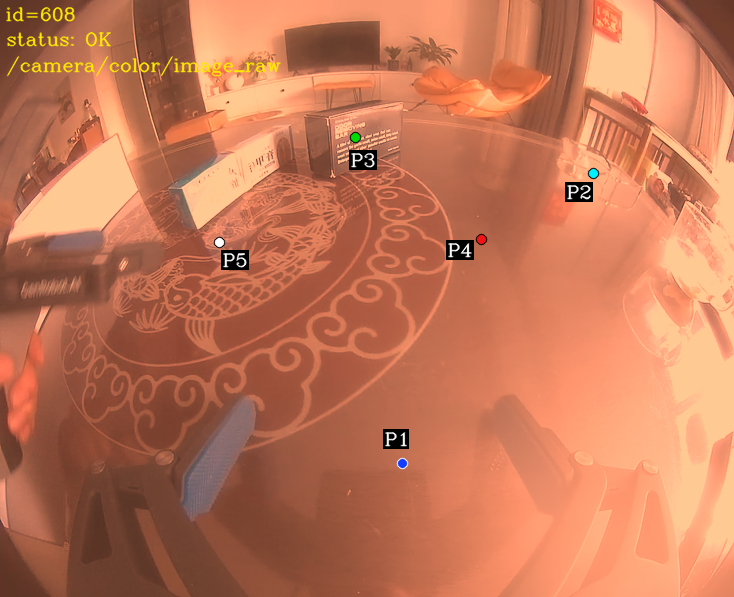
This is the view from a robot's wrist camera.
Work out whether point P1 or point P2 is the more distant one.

point P2

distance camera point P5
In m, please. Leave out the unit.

0.198

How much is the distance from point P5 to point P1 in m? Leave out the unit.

0.201

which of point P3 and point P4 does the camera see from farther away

point P3

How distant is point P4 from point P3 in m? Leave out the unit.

0.152

